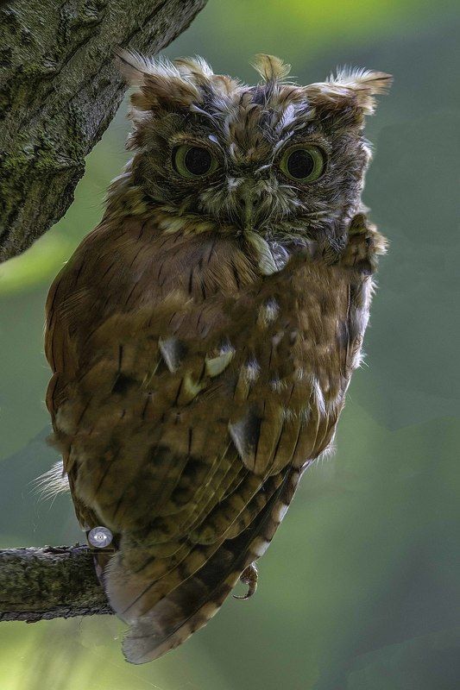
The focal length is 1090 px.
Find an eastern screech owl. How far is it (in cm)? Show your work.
Position in the image: (210, 329)
Edge pixels: (136, 661), (270, 57)
Span in pixels = √((270 − 136)² + (661 − 57)²) = 619 px
Physical span ≈ 20.5 cm
Distance = focal length × physical span ÷ span in pixels = 1090 × 20.5 ÷ 619 = 36.1 cm
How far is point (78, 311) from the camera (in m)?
0.357
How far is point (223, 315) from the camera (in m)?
0.358
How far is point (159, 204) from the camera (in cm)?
38.0
